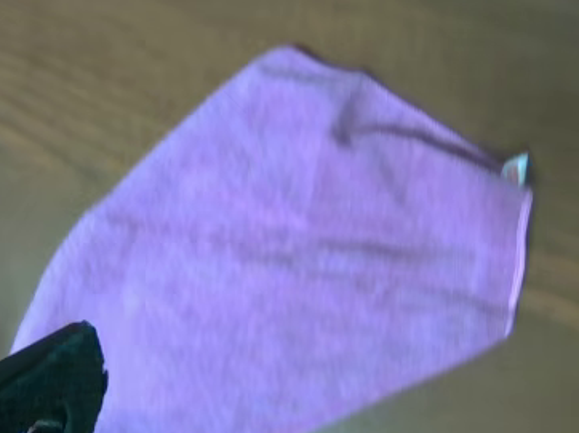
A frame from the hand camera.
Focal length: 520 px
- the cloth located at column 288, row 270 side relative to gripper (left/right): left
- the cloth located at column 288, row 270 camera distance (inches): 13
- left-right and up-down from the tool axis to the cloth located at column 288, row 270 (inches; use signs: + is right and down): (-1, 5)
